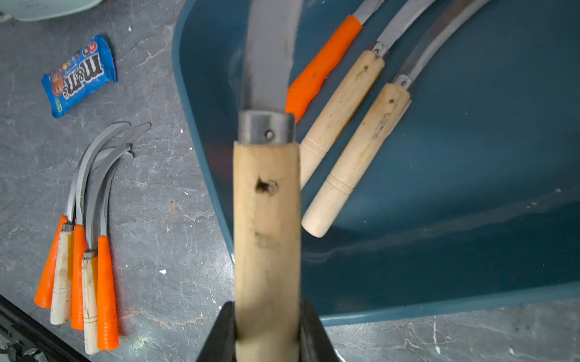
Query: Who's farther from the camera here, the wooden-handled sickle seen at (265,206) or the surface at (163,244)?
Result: surface at (163,244)
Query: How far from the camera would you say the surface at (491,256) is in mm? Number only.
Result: 166
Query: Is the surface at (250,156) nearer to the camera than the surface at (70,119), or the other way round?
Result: surface at (250,156)
